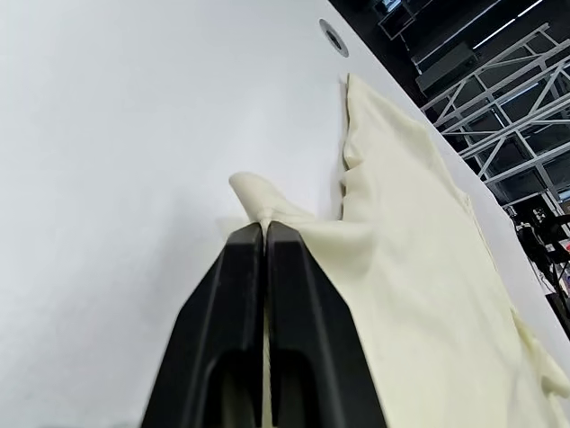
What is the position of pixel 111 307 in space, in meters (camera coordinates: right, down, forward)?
(-0.061, 0.033, 0.095)

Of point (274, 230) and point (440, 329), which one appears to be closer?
point (274, 230)

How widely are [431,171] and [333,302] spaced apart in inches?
15.79

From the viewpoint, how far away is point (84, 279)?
0.308 ft

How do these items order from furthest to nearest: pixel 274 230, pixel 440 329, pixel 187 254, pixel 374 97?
1. pixel 374 97
2. pixel 440 329
3. pixel 187 254
4. pixel 274 230

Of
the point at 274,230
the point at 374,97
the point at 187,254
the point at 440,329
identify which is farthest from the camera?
the point at 374,97

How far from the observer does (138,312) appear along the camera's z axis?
0.323 feet

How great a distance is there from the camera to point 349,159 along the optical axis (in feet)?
0.80

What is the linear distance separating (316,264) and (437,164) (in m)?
0.42

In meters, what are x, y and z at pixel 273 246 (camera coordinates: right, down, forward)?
(-0.003, 0.009, 0.074)

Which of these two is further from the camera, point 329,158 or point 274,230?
point 329,158

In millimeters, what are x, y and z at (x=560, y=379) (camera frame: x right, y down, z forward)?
(328, 197, 308)

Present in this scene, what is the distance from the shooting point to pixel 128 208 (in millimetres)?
113

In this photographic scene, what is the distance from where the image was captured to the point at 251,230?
0.09m

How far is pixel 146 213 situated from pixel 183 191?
21 mm

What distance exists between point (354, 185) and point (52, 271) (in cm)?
20.1

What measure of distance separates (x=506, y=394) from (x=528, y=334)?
0.14 m

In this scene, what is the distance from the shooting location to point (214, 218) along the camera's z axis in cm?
13.2

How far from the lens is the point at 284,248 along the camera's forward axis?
2.87 inches

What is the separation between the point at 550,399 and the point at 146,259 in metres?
0.45

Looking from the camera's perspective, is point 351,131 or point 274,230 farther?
point 351,131

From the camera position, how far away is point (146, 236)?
0.367 ft

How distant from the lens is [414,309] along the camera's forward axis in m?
0.19
